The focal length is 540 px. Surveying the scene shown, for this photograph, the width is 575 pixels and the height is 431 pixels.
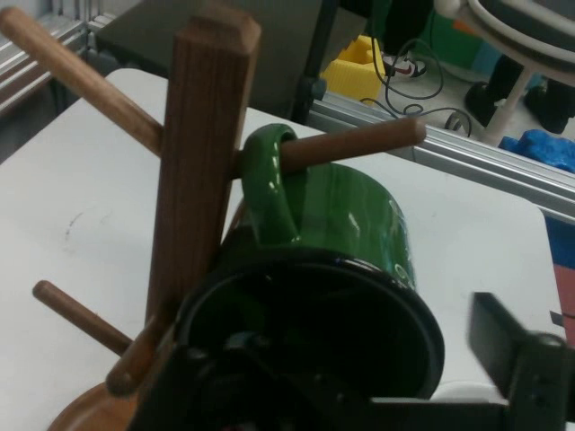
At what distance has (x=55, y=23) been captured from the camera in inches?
33.56

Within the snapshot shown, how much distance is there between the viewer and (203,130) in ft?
0.55

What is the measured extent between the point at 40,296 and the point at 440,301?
41.7 centimetres

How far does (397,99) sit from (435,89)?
11.45 inches

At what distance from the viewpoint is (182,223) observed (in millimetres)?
190

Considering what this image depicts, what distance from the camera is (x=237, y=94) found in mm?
158

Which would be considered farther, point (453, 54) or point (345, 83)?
point (453, 54)

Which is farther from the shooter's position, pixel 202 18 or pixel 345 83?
pixel 345 83

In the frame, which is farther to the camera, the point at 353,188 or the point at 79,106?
the point at 79,106

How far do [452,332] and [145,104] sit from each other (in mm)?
471

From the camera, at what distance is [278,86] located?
84.4 centimetres

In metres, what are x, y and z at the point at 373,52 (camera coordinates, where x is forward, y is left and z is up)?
(1.053, -0.164, 0.314)

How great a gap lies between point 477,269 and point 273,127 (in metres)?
0.48

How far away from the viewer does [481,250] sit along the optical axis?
0.64 metres

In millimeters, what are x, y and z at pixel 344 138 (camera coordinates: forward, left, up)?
(173, -18, 24)

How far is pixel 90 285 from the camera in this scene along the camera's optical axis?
47.6 centimetres

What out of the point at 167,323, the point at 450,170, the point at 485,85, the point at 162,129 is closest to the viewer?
the point at 162,129

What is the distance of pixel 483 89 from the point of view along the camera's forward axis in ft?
8.27

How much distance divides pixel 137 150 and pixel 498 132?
1.46 meters

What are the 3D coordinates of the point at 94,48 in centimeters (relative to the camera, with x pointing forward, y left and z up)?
(89.4, 31.5, 27.3)

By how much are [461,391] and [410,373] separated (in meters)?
0.23

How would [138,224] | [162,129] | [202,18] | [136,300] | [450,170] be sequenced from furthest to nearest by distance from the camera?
[450,170] → [138,224] → [136,300] → [162,129] → [202,18]

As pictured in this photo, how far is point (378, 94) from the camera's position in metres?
1.03
